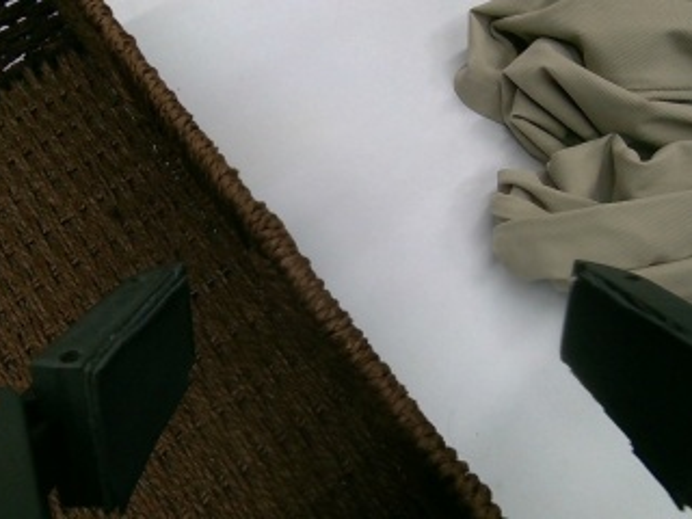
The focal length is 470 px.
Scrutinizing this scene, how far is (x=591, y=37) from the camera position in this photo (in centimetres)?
22.4

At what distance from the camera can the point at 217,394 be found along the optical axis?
8.40 inches

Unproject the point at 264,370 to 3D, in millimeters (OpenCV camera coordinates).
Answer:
(-38, 52, 218)

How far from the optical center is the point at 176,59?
288mm

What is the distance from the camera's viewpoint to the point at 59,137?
25.9 centimetres

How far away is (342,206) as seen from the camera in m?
0.26

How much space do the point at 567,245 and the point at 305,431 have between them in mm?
140

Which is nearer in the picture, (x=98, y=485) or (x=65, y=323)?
(x=98, y=485)

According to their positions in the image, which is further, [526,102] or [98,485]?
[526,102]

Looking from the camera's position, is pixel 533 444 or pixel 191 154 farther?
pixel 533 444

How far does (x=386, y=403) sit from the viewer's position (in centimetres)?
10.7

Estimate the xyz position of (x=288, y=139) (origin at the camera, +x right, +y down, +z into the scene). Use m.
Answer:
(-0.033, -0.069, 0.269)

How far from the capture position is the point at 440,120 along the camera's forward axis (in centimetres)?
27.7

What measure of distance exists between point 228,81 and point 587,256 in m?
0.22

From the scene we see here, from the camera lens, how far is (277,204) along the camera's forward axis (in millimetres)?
254

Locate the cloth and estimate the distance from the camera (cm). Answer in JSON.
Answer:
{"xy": [649, 139], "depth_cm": 22.0}

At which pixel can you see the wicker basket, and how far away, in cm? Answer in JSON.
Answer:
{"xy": [33, 195], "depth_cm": 24.5}

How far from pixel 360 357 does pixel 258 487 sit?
0.412 feet

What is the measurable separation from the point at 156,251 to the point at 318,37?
169mm
